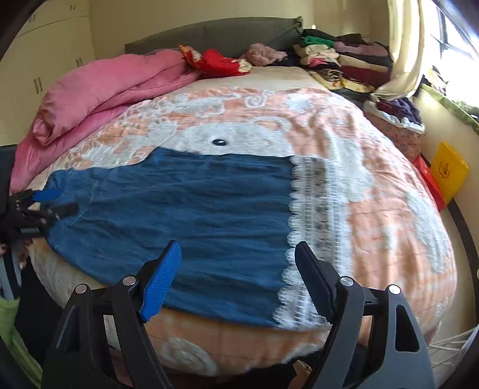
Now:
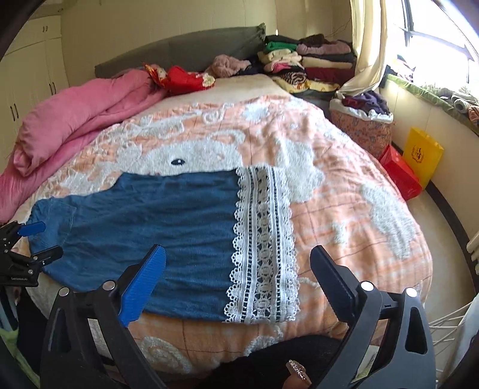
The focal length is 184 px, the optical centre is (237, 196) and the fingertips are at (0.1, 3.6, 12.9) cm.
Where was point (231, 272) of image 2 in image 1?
[283, 271]
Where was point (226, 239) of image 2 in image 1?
[280, 233]
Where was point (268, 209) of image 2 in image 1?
[326, 205]
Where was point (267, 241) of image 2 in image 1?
[326, 240]
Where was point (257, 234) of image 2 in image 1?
[315, 231]
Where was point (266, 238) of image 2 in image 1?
[325, 236]
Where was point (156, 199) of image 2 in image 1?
[196, 179]
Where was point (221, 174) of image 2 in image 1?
[273, 161]
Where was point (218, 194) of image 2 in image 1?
[270, 182]
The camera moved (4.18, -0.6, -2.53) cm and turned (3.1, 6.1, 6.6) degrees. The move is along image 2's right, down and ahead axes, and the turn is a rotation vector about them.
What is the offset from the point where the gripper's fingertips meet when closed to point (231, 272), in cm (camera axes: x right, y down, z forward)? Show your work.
In image 1: (283, 271)
Lens distortion: too large to triangulate
Depth by eye ≈ 17.8 cm
Right of the camera ≈ -0.6 cm
Down from the camera ≈ 7.8 cm
Offset = (right, down, depth) − fingertips = (-0.6, 7.8, 17.8) − (0.1, 3.6, 12.9) = (-0.7, 4.2, 4.9) cm
If I closed now, would that point be between the fingertips? no
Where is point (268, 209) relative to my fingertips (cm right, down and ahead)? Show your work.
In image 1: (326, 205)
Lens distortion: too large to triangulate
Depth by eye ≈ 21.6 cm
Right of the camera = (x − centre x) × depth ÷ focal length = (268 − 237) × 21.6 ÷ 184 = 3.6 cm
Down from the camera = (y − centre y) × depth ÷ focal length = (209 − 196) × 21.6 ÷ 184 = 1.5 cm
Offset = (right, down, depth) − fingertips = (3.6, 1.5, 21.6) − (0.1, 3.6, 12.9) = (3.5, -2.1, 8.7) cm
If I closed now, would that point be between the fingertips? no
